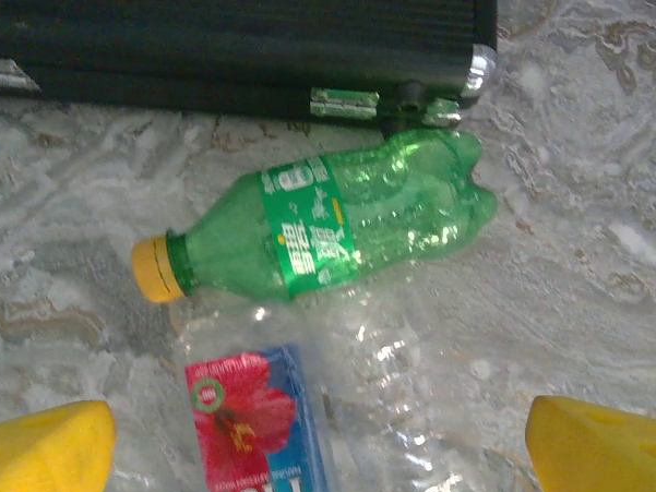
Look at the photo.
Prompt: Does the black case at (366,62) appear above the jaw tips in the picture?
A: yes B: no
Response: A

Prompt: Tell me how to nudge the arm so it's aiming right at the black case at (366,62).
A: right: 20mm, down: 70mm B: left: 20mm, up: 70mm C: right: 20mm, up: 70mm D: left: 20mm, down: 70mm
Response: C

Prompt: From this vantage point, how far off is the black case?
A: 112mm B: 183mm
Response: B

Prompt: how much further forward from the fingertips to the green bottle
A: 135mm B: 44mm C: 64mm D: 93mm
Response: D

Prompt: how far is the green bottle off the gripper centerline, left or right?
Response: left: 2mm

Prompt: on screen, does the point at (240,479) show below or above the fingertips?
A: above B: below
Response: B

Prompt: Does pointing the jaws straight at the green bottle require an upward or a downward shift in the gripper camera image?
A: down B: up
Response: B

